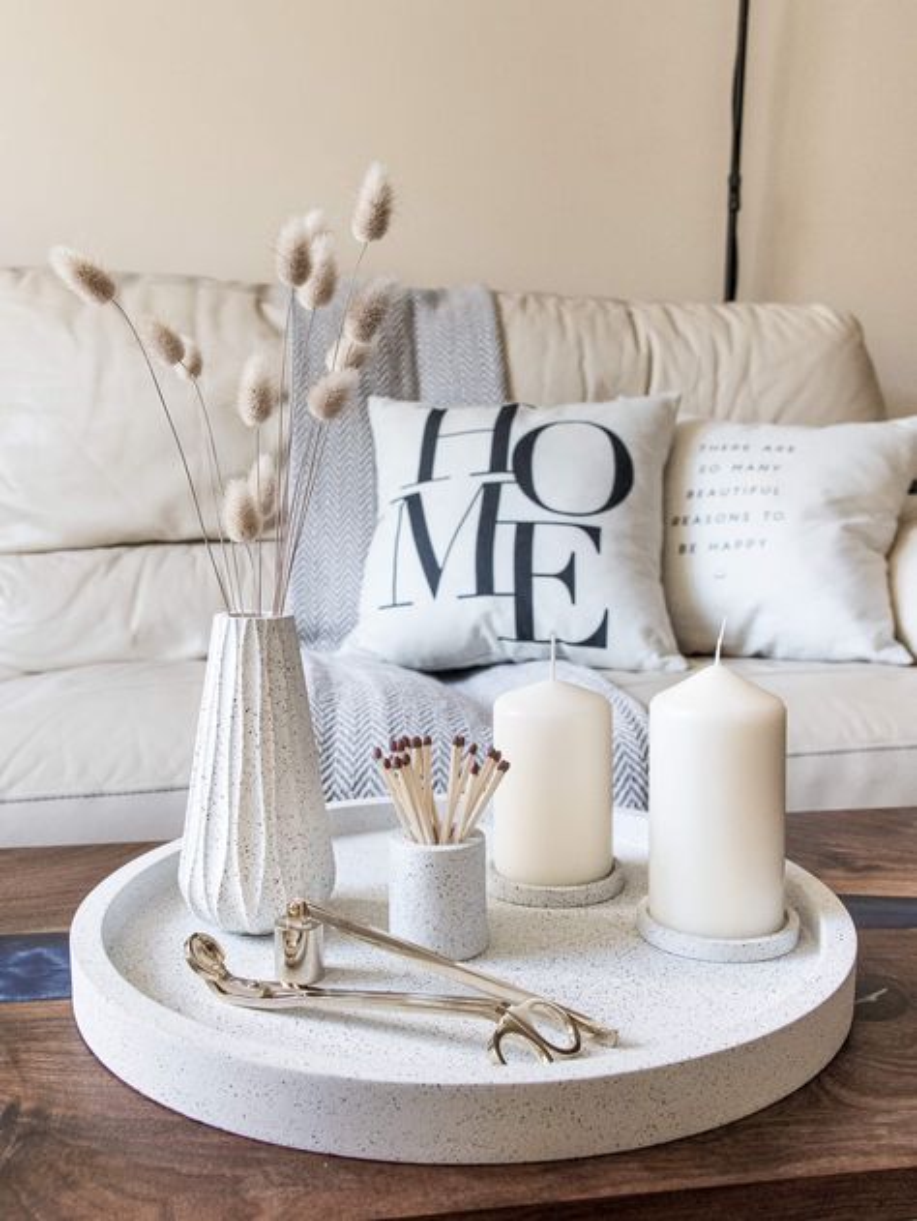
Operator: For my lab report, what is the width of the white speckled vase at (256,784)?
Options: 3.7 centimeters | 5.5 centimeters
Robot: 5.5 centimeters
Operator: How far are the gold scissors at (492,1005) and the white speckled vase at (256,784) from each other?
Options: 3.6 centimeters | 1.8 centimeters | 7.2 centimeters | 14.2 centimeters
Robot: 14.2 centimeters
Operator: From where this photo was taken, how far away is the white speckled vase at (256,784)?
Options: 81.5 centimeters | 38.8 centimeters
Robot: 81.5 centimeters
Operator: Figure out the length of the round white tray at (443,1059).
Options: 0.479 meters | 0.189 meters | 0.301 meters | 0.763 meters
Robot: 0.301 meters
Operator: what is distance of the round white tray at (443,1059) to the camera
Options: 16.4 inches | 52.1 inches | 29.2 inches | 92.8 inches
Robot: 29.2 inches
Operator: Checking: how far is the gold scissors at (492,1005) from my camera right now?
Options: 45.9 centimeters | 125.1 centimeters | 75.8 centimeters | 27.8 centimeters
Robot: 75.8 centimeters
